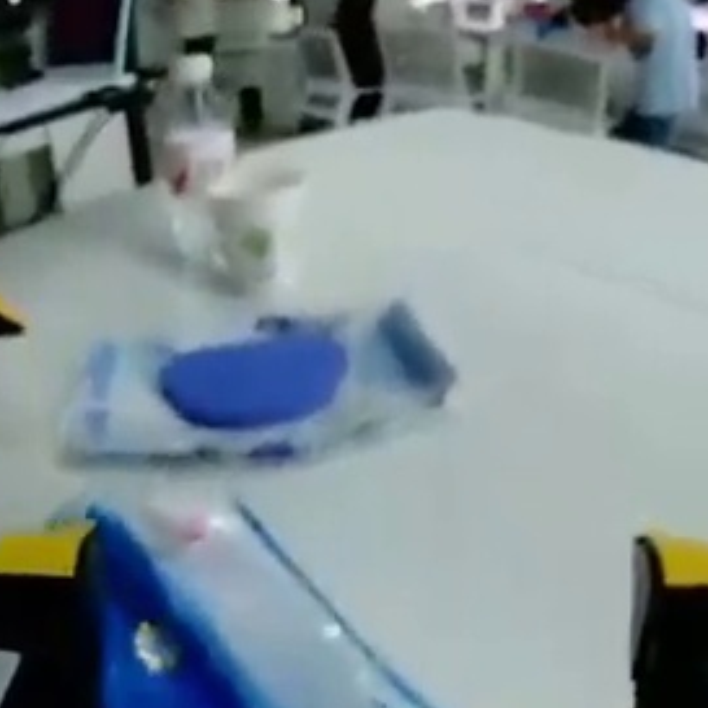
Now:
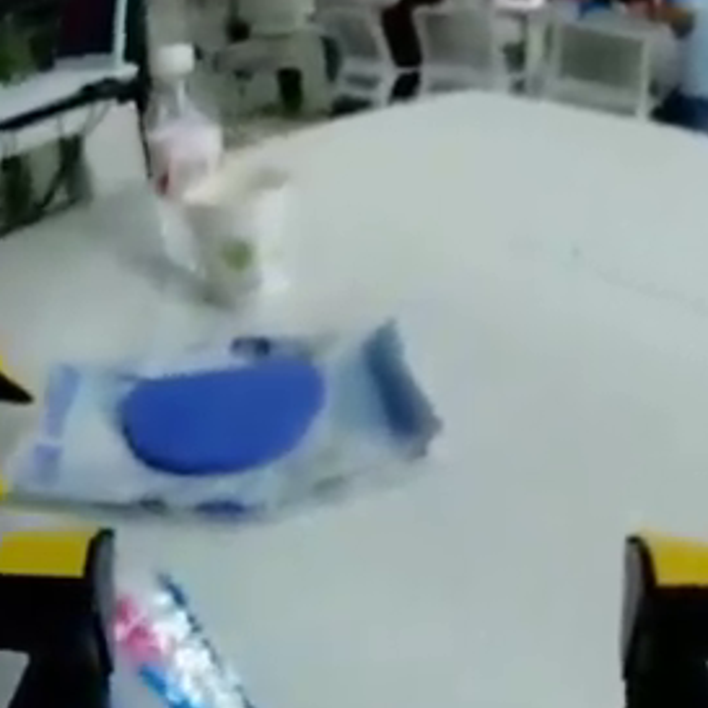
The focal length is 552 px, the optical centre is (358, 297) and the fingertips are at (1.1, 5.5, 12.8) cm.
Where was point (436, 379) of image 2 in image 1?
[448, 342]
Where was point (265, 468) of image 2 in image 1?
[303, 421]
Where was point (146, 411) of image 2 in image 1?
[184, 377]
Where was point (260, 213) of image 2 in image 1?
[277, 208]
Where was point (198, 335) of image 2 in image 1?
[220, 317]
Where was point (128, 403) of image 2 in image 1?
[166, 371]
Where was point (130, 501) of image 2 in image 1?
[185, 452]
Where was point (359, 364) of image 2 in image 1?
[376, 334]
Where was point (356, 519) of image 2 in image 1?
[388, 464]
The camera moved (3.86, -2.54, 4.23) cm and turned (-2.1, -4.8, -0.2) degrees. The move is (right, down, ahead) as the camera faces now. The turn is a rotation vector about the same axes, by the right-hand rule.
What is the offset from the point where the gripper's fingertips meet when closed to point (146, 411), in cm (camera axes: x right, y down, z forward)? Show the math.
Same point in image 1: (184, 377)
Lens distortion: too large to triangulate
Depth ≈ 27.2 cm
Right of the camera ≈ -11.2 cm
Down from the camera ≈ 6.0 cm
Offset = (right, down, depth) - fingertips = (-11.2, 6.0, 27.2) - (1.1, 5.5, 12.8) = (-12.3, 0.5, 14.4) cm
Between the fingers? no
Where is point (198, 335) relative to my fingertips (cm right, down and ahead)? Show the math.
Same point in image 1: (220, 317)
Lens distortion: small
Corrected for the turn = (220, 317) rotated by (2.1, 4.8, 0.2) degrees = (268, 296)
Parallax in x = 268 - 198 = 70 px
Pixels from centre = 268 - 358 = -90 px
Depth = (focal length * move right - pixels from centre * move ahead) / parallax = (552 * 3.86 - (-90) * 4.23) / 70 = (2130.72 - (-380.7)) / 70 = 2511.42 / 70 = 35.9 cm
Right of the camera ≈ -10.7 cm
Down from the camera ≈ 2.6 cm
Offset = (right, down, depth) - fingertips = (-10.7, 2.6, 35.9) - (1.1, 5.5, 12.8) = (-11.8, -2.9, 23.1) cm
Between the fingers? no
